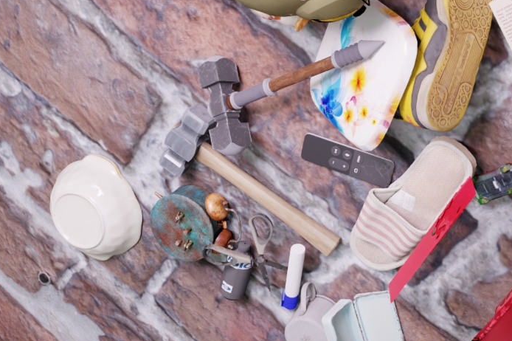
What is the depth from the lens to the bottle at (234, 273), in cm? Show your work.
Edges: (246, 240), (229, 299)
Physical size across the line of sight: about 10.5 cm
Apparent size = sqrt((246 - 229)^2 + (299 - 240)^2) = 61 px
Focal length: about 680 px
Depth = focal length * physical size / apparent size = 680 * 10.5 / 61 = 117.0 cm
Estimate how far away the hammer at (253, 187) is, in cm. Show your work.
Edges: (185, 110), (330, 253)
Physical size across the line of sight: about 32.8 cm
Apparent size = sqrt((330 - 185)^2 + (253 - 110)^2) = 204 px
Depth = focal length * physical size / apparent size = 680 * 32.8 / 204 = 109.3 cm
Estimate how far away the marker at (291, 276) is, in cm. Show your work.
Edges: (297, 243), (289, 310)
Physical size across the line of sight: about 11.1 cm
Apparent size = sqrt((297 - 289)^2 + (310 - 243)^2) = 67 px
Depth = focal length * physical size / apparent size = 680 * 11.1 / 67 = 112.7 cm
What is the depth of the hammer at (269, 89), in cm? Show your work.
Edges: (200, 67), (384, 44)
Physical size across the line of sight: about 26.0 cm
Apparent size = sqrt((384 - 200)^2 + (67 - 44)^2) = 185 px
Depth = focal length * physical size / apparent size = 680 * 26.0 / 185 = 95.6 cm
